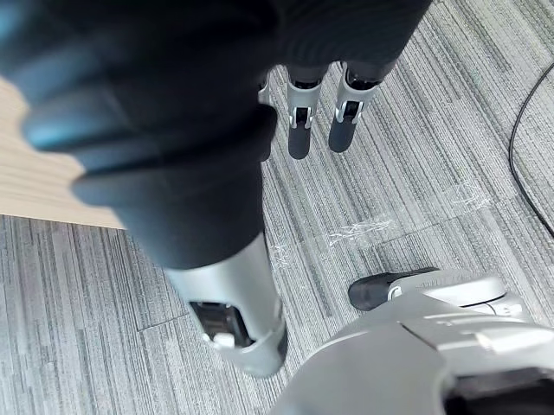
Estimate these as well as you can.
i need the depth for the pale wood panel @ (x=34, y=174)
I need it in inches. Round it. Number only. 11
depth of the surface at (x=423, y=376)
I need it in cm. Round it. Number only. 9
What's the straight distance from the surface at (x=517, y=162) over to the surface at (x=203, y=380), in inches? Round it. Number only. 32
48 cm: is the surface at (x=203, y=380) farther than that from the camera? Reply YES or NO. YES
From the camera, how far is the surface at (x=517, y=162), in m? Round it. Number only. 0.51
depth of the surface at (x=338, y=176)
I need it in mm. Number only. 611
